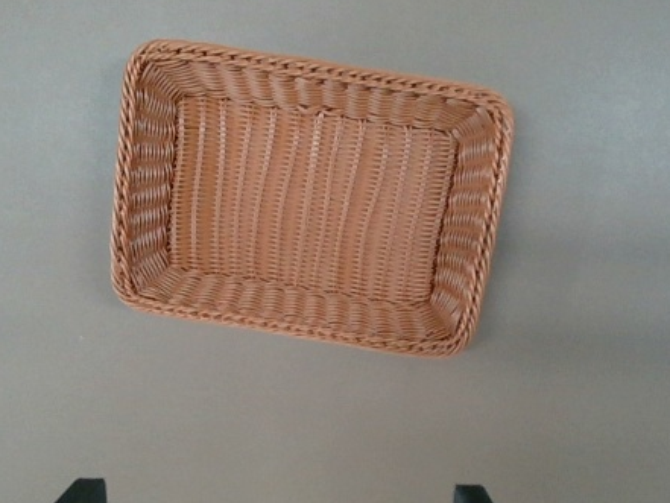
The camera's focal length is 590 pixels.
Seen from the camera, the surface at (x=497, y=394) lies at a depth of 615 millimeters.
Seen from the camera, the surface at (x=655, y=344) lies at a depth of 606 millimeters.
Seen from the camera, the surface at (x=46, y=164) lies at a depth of 590 millimeters.
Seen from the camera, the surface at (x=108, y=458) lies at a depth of 629 millimeters.
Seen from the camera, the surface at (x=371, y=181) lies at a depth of 583 millimeters.
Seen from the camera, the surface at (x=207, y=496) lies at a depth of 633 millimeters.
